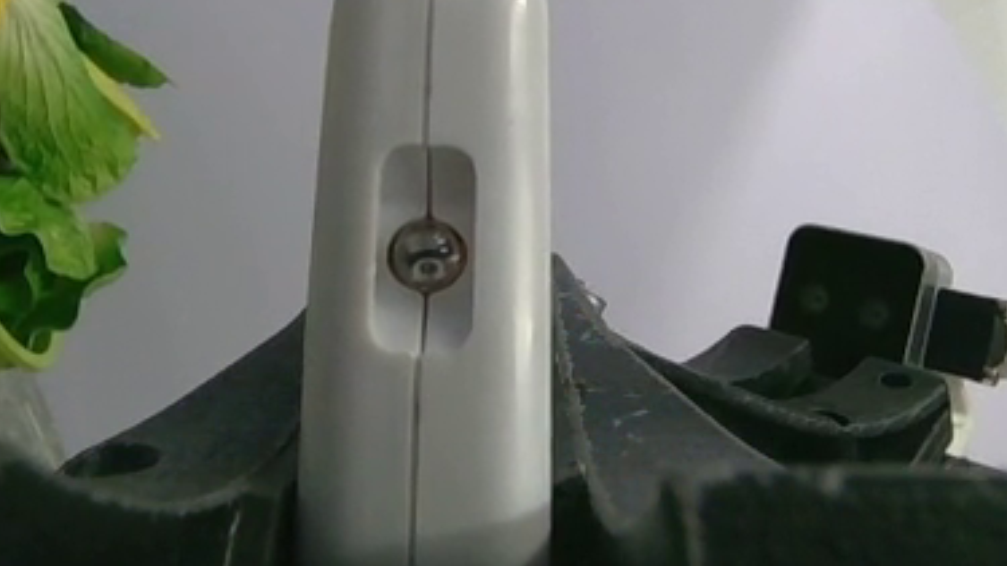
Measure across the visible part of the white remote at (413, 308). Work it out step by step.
Actual size: about 1.6 cm
Opposite edges: (310, 308), (549, 308)
Apparent size = 549 - 310 = 239 px
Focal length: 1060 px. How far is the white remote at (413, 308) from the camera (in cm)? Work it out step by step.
Distance from the camera = focal length * actual size / apparent size = 1060 * 1.6 / 239 = 7.1 cm
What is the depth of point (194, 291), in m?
0.872
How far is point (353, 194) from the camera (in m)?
0.070
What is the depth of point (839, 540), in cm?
3.3
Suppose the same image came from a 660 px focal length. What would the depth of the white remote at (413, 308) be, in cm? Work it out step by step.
Distance from the camera = focal length * actual size / apparent size = 660 * 1.6 / 239 = 4.4 cm
